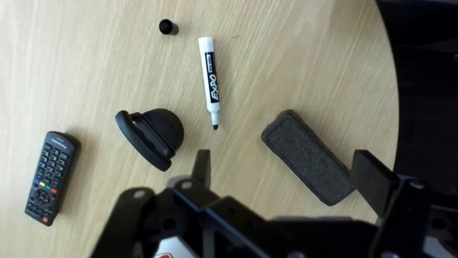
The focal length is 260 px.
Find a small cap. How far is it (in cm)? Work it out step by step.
Location: (167, 27)
Edge pixels: (159, 26), (177, 27)
Apparent span = √((177 - 159)² + (27 - 26)²) = 18 px
True span ≈ 2.4 cm
Depth = focal length × true span / apparent span = 260 × 2.4 / 18 = 34.7 cm
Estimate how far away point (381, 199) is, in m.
0.13
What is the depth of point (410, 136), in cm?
117.4
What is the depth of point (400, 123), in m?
1.17
